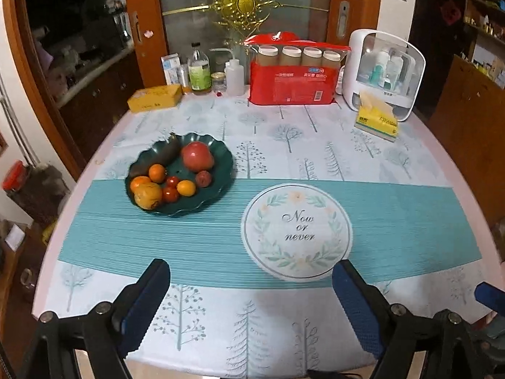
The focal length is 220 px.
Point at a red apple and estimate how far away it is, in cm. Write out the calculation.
Position in the image: (196, 154)
Endpoints: (183, 161), (210, 152)
Span in the image = √((210 − 183)² + (161 − 152)²) = 28 px
True span ≈ 5.6 cm
Depth = focal length × true span / span in the image = 220 × 5.6 / 28 = 44.0 cm
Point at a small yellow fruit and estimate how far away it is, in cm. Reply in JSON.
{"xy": [147, 194], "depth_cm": 36.8}
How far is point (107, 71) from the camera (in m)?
1.332
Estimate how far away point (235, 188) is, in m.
0.449
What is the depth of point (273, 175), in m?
0.469
